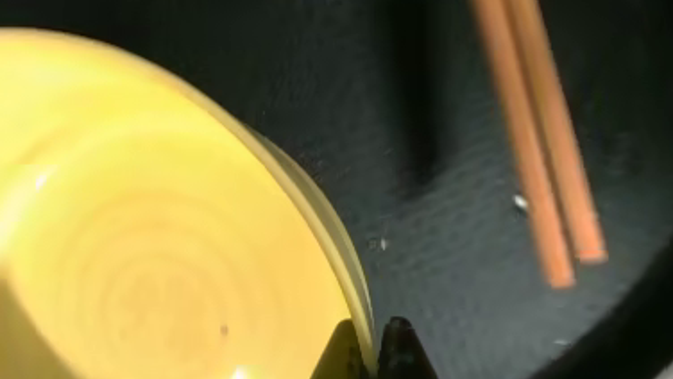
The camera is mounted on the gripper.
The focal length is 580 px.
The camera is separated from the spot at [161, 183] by 12.8 cm.
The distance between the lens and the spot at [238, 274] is 12.8 cm.
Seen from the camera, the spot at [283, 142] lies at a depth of 18.1 cm.
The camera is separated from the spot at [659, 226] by 20.7 cm.
